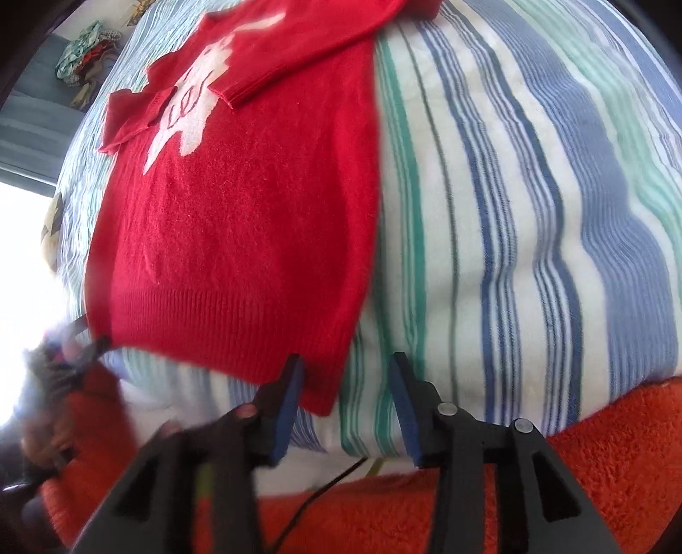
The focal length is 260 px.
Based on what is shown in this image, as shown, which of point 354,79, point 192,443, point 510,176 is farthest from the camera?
point 354,79

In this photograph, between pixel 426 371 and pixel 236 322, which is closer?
pixel 426 371

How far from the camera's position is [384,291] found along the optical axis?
13.1 centimetres

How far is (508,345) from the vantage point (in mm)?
106

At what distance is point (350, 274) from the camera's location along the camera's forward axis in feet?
0.442

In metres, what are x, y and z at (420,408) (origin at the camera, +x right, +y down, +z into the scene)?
(0.027, 0.040, 0.082)

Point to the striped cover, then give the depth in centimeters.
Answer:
(533, 213), 10.6 centimeters

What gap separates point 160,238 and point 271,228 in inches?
4.46

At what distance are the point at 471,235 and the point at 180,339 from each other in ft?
0.640

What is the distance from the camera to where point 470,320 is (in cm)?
11.5

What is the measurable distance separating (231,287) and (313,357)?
0.217 ft

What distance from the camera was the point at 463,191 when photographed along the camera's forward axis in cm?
12.0

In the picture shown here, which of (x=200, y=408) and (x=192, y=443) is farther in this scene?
(x=200, y=408)

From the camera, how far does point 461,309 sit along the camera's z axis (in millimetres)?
118

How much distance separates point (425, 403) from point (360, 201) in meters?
0.104

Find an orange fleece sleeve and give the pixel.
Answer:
(383, 515)

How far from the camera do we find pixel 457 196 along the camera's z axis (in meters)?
0.121

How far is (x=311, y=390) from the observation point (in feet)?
0.437

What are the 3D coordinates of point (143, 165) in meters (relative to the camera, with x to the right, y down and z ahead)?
(-0.233, -0.149, 0.217)
